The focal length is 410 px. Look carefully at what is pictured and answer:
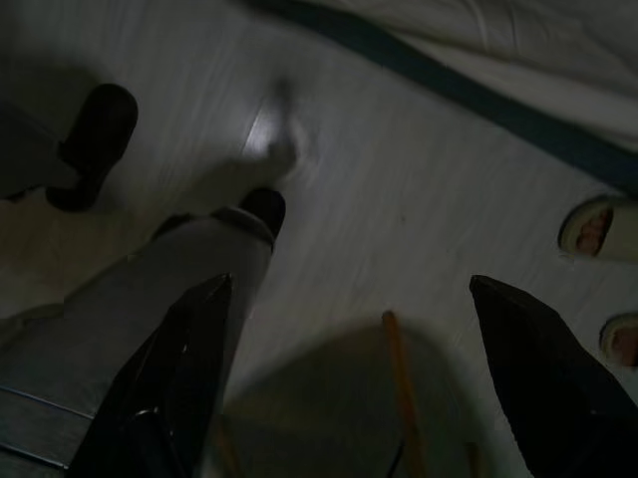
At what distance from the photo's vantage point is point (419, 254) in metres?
0.63

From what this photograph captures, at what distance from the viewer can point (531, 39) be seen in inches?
10.91

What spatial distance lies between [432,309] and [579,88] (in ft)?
1.37

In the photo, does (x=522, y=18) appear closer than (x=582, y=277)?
Yes

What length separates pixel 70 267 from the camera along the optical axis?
0.58 m

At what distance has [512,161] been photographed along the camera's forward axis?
1.977ft

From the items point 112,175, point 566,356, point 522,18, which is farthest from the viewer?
point 112,175

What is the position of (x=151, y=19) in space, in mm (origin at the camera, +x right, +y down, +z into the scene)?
(-218, -282, 515)

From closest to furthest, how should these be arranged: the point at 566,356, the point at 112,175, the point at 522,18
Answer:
the point at 566,356 < the point at 522,18 < the point at 112,175

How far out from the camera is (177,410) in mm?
74

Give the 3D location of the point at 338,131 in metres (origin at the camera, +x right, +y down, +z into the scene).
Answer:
(0.027, -0.149, 0.568)

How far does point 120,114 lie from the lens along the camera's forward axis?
534 millimetres

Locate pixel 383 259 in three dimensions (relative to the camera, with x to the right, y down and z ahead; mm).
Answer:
(100, 35, 625)

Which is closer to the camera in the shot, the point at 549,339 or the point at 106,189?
the point at 549,339

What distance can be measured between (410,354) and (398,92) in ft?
1.35

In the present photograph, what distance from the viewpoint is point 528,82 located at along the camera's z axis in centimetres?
31.7

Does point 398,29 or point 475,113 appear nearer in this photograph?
point 398,29

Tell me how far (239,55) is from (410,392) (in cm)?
52.3

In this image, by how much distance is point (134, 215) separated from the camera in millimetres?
577

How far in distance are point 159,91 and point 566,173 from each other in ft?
2.01

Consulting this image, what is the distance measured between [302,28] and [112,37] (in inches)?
9.74

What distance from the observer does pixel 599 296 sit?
67.7 cm

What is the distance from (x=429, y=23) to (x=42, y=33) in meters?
0.49
